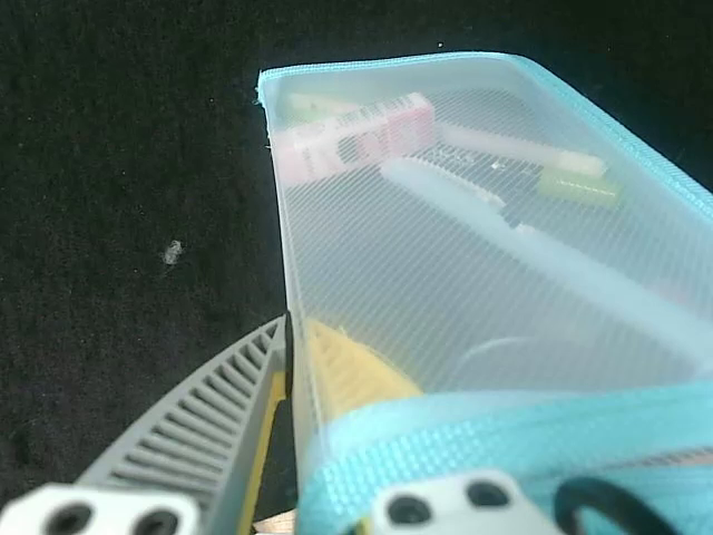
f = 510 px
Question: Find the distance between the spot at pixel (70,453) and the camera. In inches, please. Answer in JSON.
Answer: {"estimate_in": 10.1}

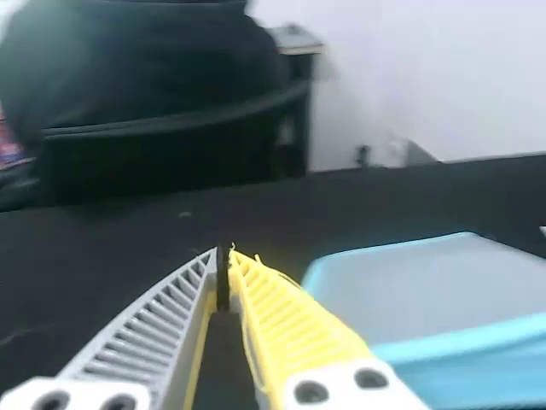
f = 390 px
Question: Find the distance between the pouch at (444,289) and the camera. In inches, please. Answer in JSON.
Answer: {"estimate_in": 13.2}

